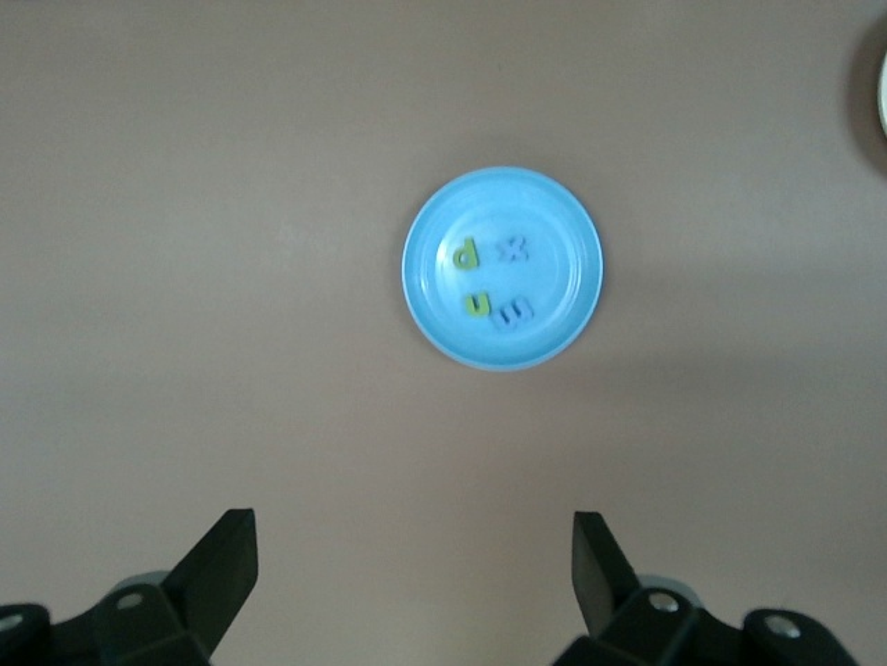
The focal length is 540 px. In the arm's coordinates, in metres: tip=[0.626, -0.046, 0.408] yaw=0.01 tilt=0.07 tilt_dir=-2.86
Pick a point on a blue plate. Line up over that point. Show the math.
Blue plate: pixel (503, 260)
Going straight down, the gripper lands at: (464, 358)
Offset right in the image ~ 0.042 m
Offset up in the image ~ 0.100 m
Image right, in the arm's axes = (cos(yaw), sin(yaw)) = (cos(0.01), sin(0.01)) = (1.000, 0.010)
Image up, in the arm's axes = (-sin(yaw), cos(yaw)) = (-0.010, 1.000)
Move = offset right * image right + offset up * image up = 0.042 * (1.000, 0.010) + 0.100 * (-0.010, 1.000) = (0.041, 0.100) m
Target = tip + move = (0.626, -0.046) + (0.041, 0.100) = (0.667, 0.054) m
Distance to move = sqrt(0.041**2 + 0.100**2) = 0.108 m
Lined up before the move (within 0.02 m)? 0.108 >= 0.02, so no
